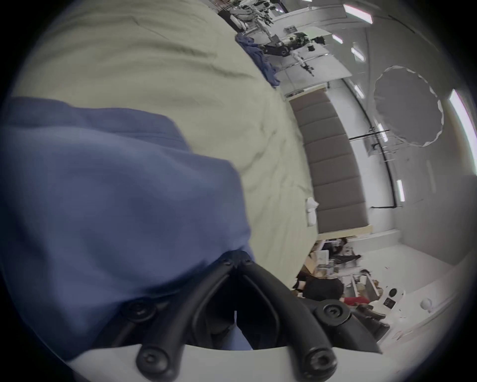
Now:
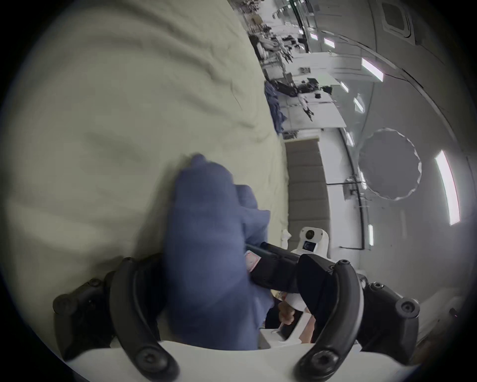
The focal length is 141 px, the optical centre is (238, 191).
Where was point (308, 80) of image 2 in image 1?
[296, 35]
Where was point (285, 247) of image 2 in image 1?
[313, 219]
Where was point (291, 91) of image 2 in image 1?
[282, 50]
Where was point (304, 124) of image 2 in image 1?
[307, 82]
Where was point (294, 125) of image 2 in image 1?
[297, 85]
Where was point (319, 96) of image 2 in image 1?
[313, 48]
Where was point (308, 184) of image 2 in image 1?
[326, 139]
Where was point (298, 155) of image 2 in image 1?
[308, 109]
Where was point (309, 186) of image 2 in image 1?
[328, 142]
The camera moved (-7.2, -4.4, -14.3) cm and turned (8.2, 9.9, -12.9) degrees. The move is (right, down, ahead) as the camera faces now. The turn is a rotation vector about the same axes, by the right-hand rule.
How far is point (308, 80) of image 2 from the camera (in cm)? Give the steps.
Same point in image 1: (296, 35)
Lens distortion: too large to triangulate
Estimated depth ≈ 185.8 cm
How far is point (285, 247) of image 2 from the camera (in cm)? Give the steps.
Same point in image 1: (313, 219)
Lens distortion: too large to triangulate
Estimated depth ≈ 67.0 cm
